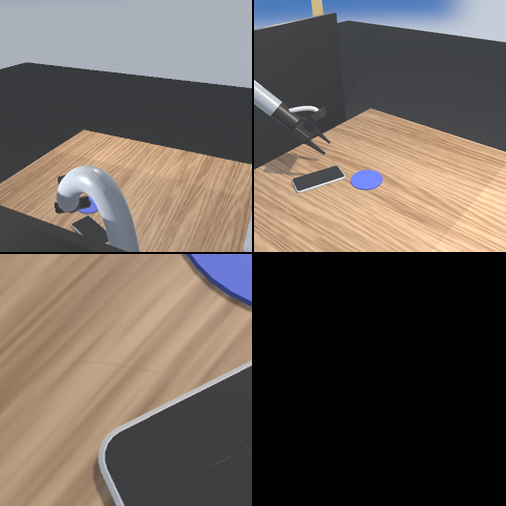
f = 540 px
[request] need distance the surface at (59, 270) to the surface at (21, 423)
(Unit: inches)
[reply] 2.3 in
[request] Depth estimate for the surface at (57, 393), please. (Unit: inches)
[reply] 7.5 in
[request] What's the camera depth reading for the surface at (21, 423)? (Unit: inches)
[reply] 7.4 in
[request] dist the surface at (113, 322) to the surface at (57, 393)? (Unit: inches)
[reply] 1.3 in
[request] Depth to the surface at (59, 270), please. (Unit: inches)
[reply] 8.0 in
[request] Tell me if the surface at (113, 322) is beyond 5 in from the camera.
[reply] yes
